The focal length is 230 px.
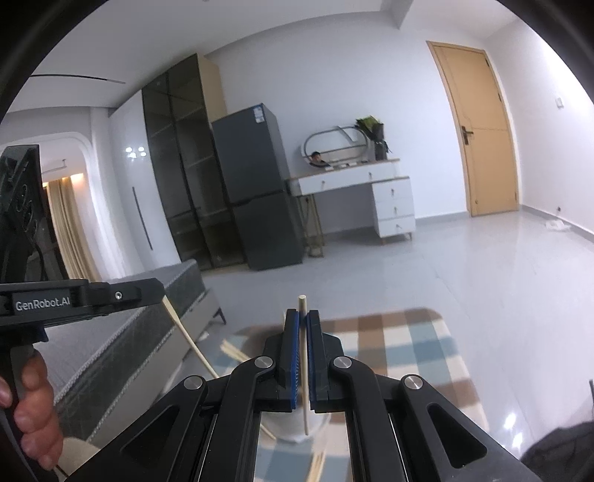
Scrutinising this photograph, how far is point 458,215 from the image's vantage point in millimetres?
2115

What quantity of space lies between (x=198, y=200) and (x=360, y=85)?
77.74 inches

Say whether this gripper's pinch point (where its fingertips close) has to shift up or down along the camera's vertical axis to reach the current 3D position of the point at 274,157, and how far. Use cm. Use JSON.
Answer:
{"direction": "up", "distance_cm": 82.1}

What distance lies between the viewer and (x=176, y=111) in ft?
5.383

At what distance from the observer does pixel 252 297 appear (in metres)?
1.606

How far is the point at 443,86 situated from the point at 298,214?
2.196 m

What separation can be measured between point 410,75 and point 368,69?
1.489 ft

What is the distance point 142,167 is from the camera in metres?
1.890

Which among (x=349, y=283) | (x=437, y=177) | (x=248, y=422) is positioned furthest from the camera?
(x=437, y=177)

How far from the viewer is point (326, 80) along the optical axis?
178.2cm

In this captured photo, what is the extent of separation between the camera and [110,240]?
6.653ft

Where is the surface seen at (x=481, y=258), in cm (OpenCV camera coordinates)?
(128.5, 0.6, 127.8)

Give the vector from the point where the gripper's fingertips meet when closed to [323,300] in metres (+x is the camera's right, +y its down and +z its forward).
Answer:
(0.125, 0.226, 1.232)

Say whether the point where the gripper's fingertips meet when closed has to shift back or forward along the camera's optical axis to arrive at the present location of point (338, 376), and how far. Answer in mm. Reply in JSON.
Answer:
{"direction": "back", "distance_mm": 56}

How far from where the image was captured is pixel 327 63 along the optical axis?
5.576 feet

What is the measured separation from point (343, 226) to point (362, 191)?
0.421m

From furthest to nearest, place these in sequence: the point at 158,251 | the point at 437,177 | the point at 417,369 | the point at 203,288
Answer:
1. the point at 158,251
2. the point at 437,177
3. the point at 203,288
4. the point at 417,369

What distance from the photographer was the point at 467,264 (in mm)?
1271

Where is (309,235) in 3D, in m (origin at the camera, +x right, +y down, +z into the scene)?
(0.063, -0.228, 2.351)

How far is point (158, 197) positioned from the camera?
2003 mm

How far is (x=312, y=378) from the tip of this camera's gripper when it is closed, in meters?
0.056

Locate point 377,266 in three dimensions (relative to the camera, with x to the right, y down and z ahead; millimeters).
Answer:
(542, 66, 1616)

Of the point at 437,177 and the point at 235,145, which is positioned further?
the point at 437,177

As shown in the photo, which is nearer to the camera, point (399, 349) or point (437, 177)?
point (399, 349)

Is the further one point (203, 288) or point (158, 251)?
point (158, 251)

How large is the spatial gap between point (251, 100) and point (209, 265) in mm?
1798

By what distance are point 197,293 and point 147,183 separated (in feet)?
5.510
